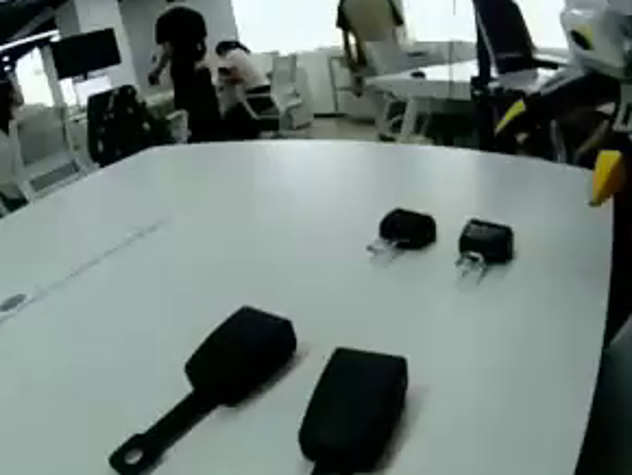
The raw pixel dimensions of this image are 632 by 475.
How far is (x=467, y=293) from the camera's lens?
15.92 inches

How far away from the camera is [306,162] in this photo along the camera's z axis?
0.897 meters

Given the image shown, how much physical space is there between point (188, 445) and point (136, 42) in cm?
680.9

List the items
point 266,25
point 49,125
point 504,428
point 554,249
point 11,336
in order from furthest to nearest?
point 266,25 > point 49,125 > point 554,249 > point 11,336 > point 504,428

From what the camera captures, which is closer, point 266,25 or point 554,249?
point 554,249

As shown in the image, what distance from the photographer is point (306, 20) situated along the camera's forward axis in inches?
192.33

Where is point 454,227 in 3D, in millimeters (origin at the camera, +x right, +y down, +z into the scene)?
(168, -16, 546)

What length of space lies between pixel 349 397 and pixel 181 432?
11.3 centimetres

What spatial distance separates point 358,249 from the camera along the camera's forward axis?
50.5 cm

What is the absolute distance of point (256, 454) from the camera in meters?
0.253

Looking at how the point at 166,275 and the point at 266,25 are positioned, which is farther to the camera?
the point at 266,25

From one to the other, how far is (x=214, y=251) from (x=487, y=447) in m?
0.383

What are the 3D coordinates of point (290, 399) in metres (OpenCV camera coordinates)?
(-0.016, 0.108, 0.296)

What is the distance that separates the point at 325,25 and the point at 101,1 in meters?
3.217

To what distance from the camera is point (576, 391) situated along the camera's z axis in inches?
10.89

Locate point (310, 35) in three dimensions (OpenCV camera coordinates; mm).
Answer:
(6, -2312, 4930)

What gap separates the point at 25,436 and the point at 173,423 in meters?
0.124

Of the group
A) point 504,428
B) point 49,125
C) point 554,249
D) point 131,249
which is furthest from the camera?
point 49,125

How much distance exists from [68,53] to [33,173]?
1.171m

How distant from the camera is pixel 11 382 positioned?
1.076ft

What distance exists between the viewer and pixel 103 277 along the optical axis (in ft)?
1.664

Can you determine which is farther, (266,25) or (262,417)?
(266,25)

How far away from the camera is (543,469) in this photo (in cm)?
22.2
